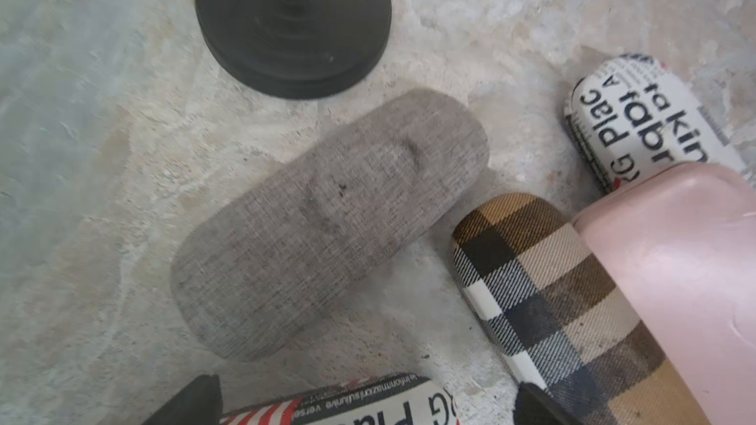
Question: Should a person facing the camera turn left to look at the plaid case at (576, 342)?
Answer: yes

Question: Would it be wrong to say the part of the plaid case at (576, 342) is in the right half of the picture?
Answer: no

